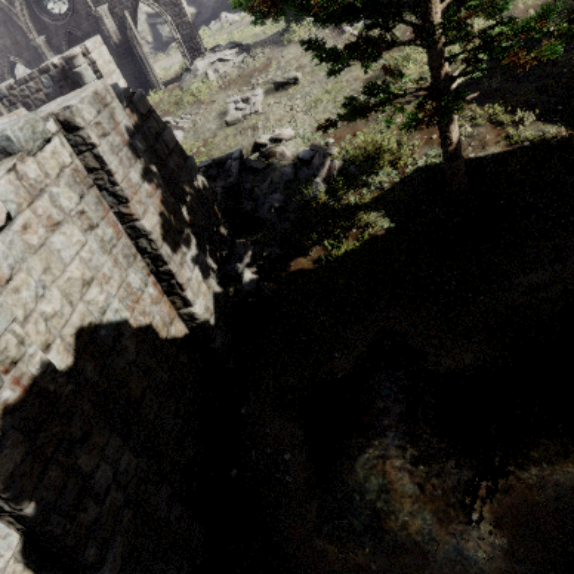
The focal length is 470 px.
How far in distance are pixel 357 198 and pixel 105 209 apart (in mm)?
6335

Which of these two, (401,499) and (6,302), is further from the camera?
(401,499)

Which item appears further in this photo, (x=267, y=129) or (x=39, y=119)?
(x=267, y=129)

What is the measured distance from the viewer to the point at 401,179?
1128 cm

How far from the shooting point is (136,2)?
1958 cm

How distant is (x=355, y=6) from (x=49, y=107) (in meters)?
5.66

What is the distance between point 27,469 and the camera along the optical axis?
4.51 m

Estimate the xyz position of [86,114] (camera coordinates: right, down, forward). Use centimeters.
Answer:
(-291, -251, 630)

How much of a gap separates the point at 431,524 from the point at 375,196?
6.85 m

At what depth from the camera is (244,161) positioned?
43.8 ft

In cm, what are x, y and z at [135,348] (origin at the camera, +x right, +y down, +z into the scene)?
(-238, 92, 723)

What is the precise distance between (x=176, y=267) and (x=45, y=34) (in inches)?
797

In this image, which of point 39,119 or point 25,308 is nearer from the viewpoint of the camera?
point 25,308

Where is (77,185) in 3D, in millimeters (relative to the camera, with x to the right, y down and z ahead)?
(-3075, -1496, 6467)

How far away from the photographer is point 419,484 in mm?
7322

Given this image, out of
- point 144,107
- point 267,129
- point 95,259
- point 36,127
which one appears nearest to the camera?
point 36,127

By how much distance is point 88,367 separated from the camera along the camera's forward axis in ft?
20.1

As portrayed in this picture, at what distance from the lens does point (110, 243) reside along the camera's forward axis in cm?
702

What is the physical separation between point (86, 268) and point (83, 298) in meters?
0.44

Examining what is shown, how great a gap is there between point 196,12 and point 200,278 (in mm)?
31188

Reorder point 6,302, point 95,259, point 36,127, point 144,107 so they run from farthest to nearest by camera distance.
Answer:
point 144,107, point 95,259, point 36,127, point 6,302

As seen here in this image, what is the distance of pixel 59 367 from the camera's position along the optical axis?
5627mm

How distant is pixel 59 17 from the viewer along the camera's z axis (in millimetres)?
20356
